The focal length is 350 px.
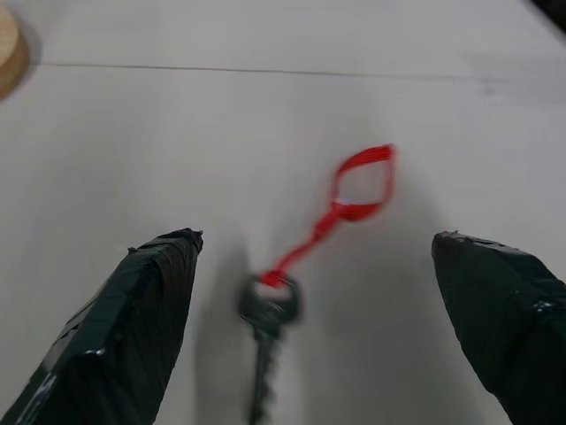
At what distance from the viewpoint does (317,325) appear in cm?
11.4

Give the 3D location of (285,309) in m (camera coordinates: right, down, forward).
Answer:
(0.002, 0.032, 0.117)

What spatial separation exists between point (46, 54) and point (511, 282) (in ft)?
0.828

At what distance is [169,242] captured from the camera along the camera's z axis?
0.084 meters

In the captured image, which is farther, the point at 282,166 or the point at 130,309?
the point at 282,166

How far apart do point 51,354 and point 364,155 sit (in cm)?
14.4

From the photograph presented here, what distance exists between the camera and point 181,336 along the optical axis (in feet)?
0.270

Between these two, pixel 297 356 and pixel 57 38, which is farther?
pixel 57 38

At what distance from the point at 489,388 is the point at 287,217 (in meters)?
0.086

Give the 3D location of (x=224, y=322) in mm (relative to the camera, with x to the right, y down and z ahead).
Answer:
(-17, 35, 112)

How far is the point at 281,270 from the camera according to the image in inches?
4.94

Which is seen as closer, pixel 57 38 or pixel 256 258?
pixel 256 258

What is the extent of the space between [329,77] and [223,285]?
15.6 cm

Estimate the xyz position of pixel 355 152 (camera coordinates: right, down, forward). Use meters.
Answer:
(0.037, -0.028, 0.168)

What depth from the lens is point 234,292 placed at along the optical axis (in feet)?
0.388

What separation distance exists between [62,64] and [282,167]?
152 millimetres

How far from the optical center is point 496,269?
0.072m

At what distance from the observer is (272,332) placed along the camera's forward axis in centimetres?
11.2

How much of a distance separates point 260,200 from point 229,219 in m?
0.016

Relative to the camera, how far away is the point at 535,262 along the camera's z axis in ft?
0.230

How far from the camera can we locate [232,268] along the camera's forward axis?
12.4cm

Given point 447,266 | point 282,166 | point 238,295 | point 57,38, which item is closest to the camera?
point 447,266

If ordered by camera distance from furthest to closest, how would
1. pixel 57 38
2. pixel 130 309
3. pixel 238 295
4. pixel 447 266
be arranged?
pixel 57 38, pixel 238 295, pixel 447 266, pixel 130 309
